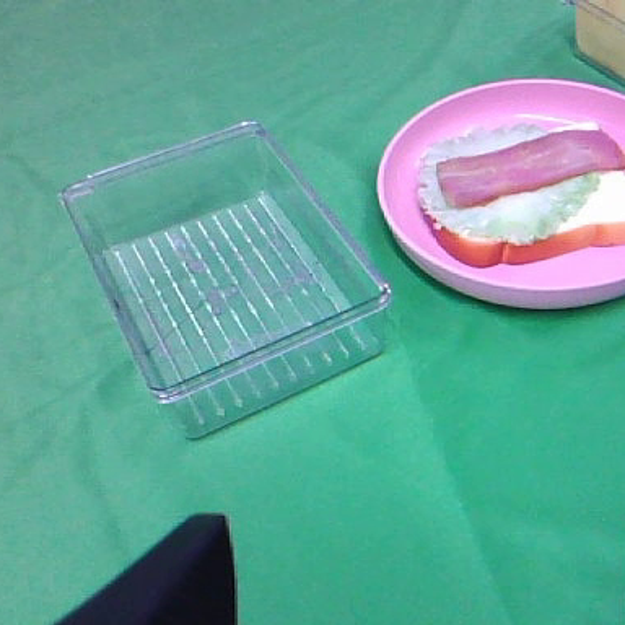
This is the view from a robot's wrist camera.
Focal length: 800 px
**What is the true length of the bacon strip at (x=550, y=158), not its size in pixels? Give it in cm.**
The longest visible dimension of the bacon strip at (x=550, y=158) is 12.4 centimetres.

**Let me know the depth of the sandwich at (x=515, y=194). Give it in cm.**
Judging by eye, the sandwich at (x=515, y=194) is 50.7 centimetres from the camera.

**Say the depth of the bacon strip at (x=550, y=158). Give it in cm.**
Along the camera's viewing axis, the bacon strip at (x=550, y=158) is 52.3 centimetres out.

